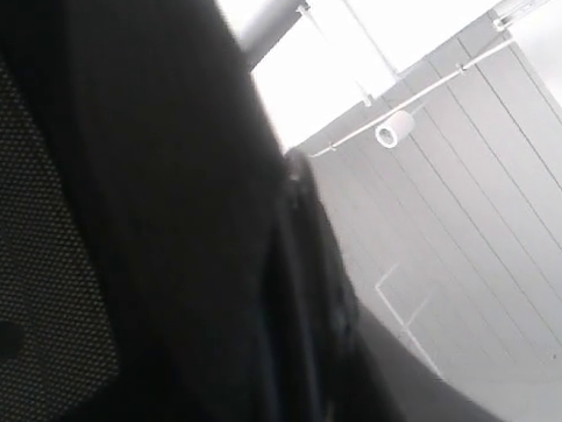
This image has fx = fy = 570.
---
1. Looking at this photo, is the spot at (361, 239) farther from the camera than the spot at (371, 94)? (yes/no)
yes
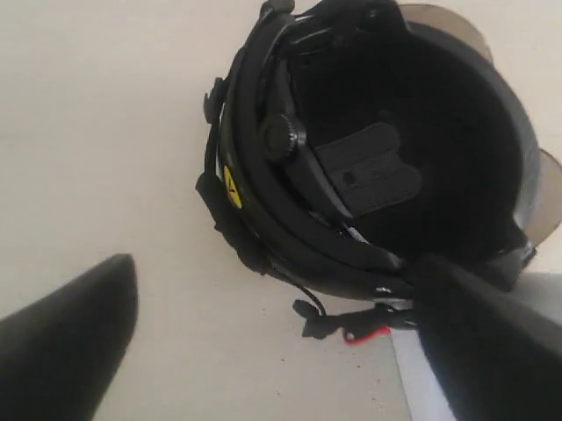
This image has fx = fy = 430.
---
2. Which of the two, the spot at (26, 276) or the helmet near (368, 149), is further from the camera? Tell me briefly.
Looks like the helmet near (368, 149).
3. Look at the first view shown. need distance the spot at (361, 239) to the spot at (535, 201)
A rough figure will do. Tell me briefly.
Around 5 feet, point to point.
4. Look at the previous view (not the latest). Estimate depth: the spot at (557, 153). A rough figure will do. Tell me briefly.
11 feet from the camera.
